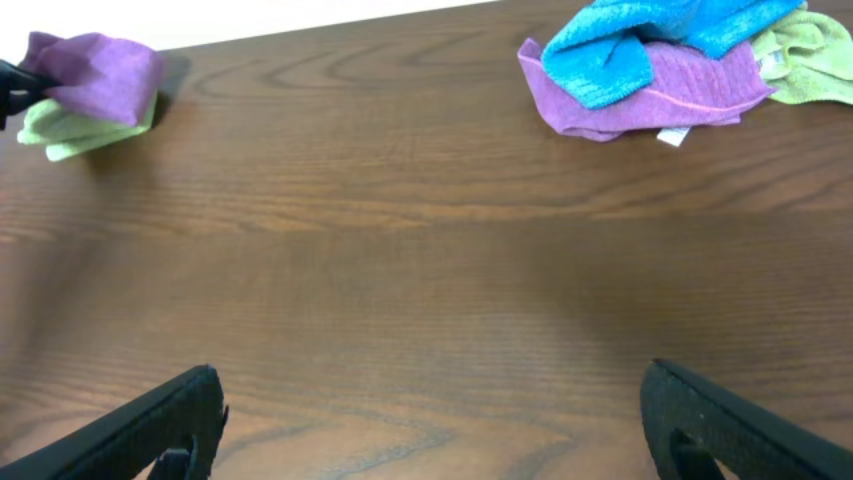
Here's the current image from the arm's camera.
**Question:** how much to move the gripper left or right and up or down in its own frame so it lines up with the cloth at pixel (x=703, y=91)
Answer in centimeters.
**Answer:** 24.0 to the right and 3.3 up

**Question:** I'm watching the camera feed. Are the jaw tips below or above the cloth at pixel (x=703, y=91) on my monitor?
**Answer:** below

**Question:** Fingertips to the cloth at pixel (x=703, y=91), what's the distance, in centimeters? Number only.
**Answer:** 40.0

